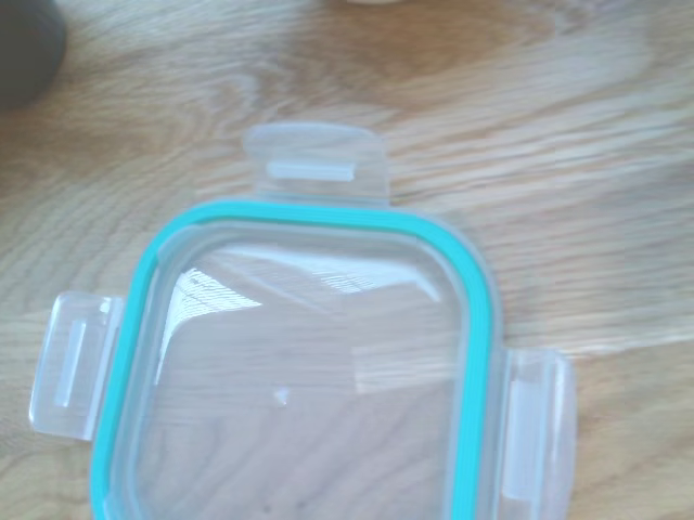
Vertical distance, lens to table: 20.0 cm
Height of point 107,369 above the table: 0.0 cm
